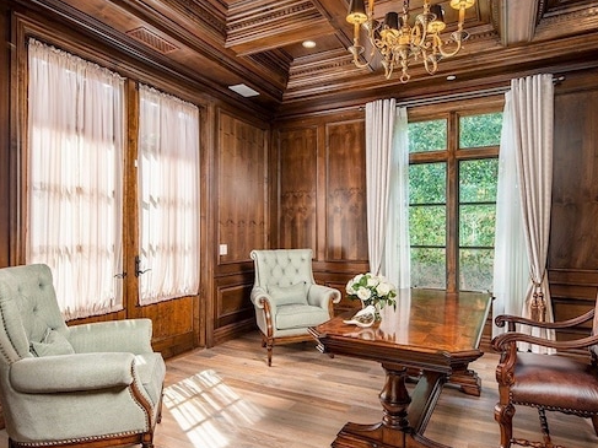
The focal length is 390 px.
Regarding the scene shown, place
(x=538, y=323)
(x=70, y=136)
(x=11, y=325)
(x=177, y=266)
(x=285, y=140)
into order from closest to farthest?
(x=11, y=325) < (x=538, y=323) < (x=70, y=136) < (x=177, y=266) < (x=285, y=140)

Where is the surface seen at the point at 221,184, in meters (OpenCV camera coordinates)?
(-0.90, -0.46, 4.61)

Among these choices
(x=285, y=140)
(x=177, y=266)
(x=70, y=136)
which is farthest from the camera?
(x=285, y=140)

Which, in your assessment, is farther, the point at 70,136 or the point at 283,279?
the point at 283,279

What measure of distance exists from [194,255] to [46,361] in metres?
2.43

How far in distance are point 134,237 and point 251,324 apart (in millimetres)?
2101

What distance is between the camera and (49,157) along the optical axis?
9.78 ft

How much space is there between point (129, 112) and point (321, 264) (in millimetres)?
2852

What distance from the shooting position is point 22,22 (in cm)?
280

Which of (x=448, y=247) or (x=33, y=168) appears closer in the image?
(x=33, y=168)

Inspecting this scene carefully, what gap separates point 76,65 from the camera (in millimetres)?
3166

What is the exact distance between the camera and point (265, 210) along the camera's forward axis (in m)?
5.39

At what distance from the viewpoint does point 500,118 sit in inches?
163

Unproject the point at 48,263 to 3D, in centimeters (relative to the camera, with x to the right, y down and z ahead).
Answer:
(-184, 29, 298)

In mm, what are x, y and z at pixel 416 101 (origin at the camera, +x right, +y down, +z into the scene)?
(1409, -1465, 4513)

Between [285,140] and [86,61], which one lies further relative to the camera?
[285,140]

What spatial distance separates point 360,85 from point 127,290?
3.31 metres

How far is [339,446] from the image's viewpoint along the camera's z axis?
88.3 inches

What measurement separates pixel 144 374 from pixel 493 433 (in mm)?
2181

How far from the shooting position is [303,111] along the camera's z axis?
5.24 m

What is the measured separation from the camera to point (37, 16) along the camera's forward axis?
2882mm

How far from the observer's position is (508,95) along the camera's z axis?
3926mm

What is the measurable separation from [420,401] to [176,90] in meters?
3.65
